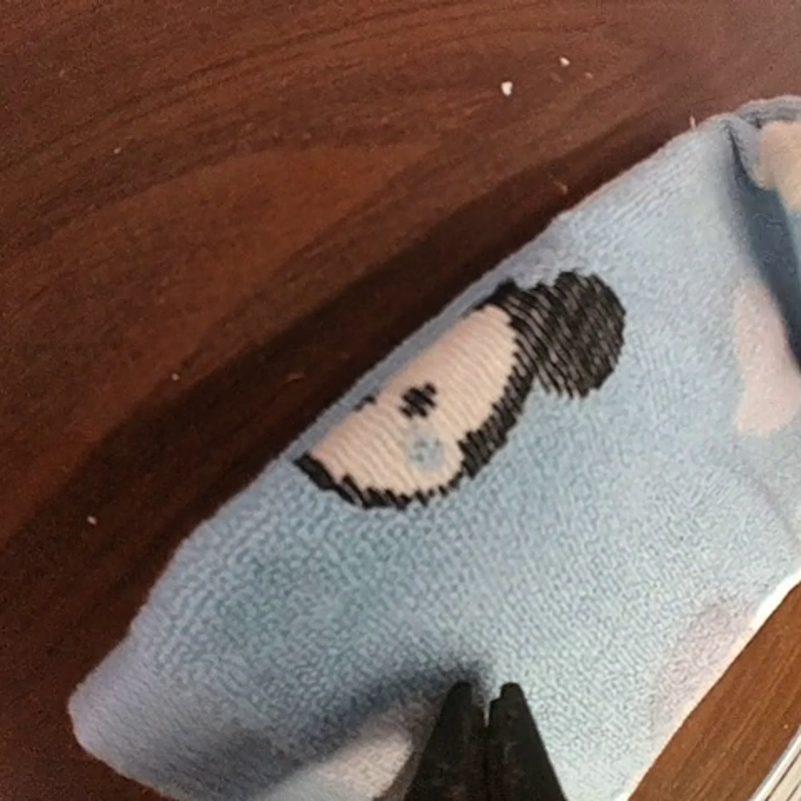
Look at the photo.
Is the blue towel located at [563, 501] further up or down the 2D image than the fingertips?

Up.

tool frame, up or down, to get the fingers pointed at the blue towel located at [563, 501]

Up.

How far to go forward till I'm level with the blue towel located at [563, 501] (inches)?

Approximately 0.8 inches.

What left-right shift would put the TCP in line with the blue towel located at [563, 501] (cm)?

1.3 centimetres right.

